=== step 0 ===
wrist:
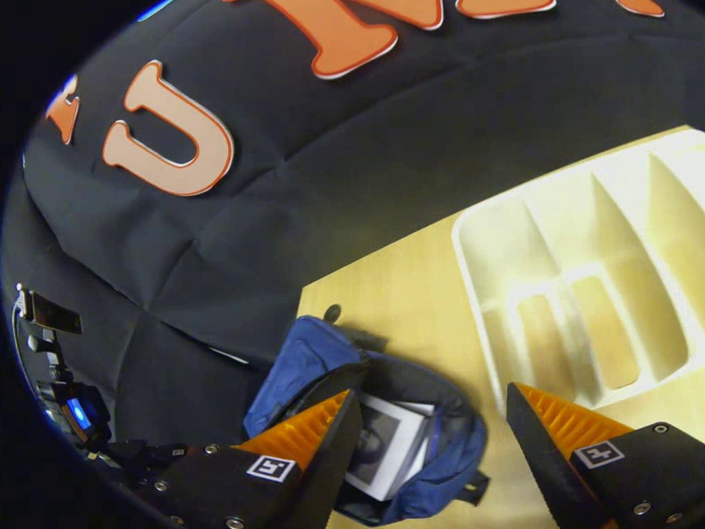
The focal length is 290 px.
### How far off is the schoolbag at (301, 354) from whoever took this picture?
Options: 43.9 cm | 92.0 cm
43.9 cm

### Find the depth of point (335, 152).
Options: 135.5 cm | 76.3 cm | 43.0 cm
43.0 cm

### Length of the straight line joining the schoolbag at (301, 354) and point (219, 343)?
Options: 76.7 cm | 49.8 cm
49.8 cm

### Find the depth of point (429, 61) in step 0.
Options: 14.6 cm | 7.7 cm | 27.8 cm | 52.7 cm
27.8 cm

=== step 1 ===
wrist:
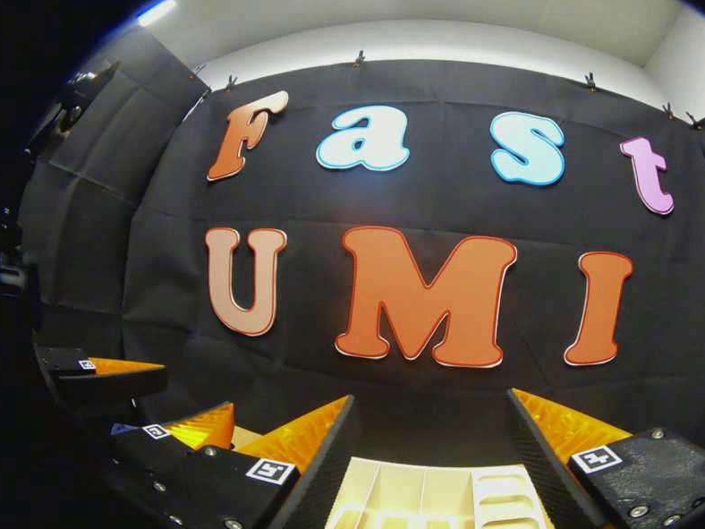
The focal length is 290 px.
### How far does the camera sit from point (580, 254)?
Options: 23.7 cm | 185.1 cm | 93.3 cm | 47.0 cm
47.0 cm

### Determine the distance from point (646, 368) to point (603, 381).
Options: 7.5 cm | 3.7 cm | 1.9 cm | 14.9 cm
14.9 cm

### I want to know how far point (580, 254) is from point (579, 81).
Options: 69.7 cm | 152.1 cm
69.7 cm

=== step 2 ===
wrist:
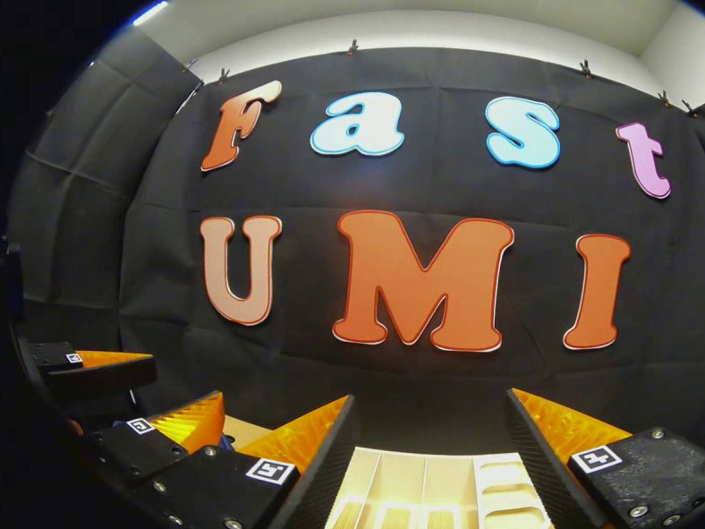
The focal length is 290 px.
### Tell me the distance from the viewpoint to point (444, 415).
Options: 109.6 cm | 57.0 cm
57.0 cm

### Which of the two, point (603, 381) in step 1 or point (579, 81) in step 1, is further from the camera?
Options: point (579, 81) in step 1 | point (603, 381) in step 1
point (579, 81) in step 1

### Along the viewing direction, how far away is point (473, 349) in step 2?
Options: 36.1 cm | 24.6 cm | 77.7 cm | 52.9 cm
52.9 cm

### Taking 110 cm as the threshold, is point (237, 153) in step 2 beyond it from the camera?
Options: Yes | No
No

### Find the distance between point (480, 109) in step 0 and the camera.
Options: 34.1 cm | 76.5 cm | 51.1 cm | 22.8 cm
34.1 cm

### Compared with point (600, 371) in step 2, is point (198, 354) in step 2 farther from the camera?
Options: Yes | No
Yes

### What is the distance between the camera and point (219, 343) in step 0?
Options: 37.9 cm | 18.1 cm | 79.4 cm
79.4 cm

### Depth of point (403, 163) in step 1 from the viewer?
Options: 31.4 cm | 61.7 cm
61.7 cm

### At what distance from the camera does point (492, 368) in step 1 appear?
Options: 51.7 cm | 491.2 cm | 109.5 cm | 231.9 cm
51.7 cm

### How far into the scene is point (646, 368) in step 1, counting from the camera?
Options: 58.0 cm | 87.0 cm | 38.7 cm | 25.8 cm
38.7 cm

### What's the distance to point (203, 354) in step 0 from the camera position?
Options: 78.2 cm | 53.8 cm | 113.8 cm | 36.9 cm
78.2 cm

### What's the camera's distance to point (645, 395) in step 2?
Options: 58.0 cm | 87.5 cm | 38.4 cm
38.4 cm

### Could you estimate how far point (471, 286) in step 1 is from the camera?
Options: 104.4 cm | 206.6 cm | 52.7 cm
52.7 cm

